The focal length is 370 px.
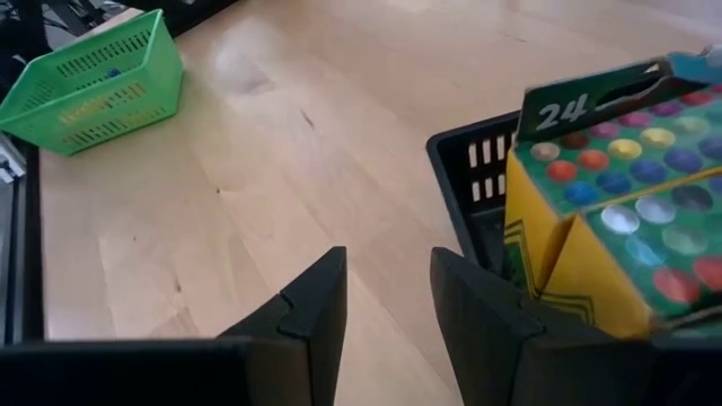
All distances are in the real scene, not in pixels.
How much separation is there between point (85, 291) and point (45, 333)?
0.108 ft

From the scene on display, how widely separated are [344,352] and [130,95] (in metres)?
0.288

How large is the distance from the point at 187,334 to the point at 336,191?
0.124m

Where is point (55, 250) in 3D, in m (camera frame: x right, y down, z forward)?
(-0.239, 0.039, 0.286)

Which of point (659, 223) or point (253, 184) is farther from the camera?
point (253, 184)

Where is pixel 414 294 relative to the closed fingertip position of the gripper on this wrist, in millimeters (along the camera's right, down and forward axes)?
(18, 30, 81)

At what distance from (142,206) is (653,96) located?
1.035 ft

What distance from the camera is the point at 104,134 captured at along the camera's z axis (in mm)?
344

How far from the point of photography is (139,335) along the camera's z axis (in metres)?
0.221

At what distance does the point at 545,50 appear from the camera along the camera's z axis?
266 mm

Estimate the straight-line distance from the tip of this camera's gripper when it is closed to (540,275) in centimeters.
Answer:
4.5

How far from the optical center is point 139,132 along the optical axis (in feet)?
1.147

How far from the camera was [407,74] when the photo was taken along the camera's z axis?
292 mm

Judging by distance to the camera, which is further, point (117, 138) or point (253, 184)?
point (117, 138)

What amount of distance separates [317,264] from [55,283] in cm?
27.9

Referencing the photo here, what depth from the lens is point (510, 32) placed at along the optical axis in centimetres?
28.9

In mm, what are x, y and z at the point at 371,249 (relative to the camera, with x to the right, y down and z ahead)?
(7, 28, 211)

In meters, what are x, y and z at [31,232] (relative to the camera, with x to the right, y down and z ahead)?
(-0.278, 0.027, 0.307)

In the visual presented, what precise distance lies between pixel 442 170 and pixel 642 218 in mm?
91

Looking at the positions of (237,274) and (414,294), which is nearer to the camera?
(414,294)

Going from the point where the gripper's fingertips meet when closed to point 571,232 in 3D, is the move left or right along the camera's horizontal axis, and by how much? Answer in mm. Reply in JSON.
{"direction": "right", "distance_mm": 43}

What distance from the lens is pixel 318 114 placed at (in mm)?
293

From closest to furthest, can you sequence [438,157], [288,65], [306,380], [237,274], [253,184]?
1. [306,380]
2. [438,157]
3. [237,274]
4. [253,184]
5. [288,65]

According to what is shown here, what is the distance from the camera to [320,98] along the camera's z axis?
0.998 feet

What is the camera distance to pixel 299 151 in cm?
27.5

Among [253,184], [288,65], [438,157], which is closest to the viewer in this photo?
[438,157]

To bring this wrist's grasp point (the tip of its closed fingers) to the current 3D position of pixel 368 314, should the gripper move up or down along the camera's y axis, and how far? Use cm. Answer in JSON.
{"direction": "down", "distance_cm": 4.0}
